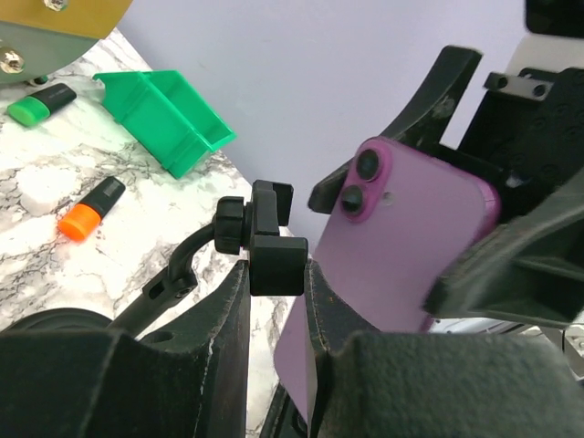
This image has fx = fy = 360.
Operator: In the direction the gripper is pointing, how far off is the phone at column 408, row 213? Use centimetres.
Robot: Roughly 1.5 centimetres ahead of the tips.
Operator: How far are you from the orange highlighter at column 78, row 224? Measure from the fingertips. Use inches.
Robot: Estimated at 10.6 inches.
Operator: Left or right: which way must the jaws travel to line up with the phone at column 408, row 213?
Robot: Right, as far as I can tell.
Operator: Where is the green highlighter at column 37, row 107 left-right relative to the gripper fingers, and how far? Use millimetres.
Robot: About 268 millimetres left, I think.
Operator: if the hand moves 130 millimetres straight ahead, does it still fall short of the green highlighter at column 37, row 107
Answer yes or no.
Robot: yes
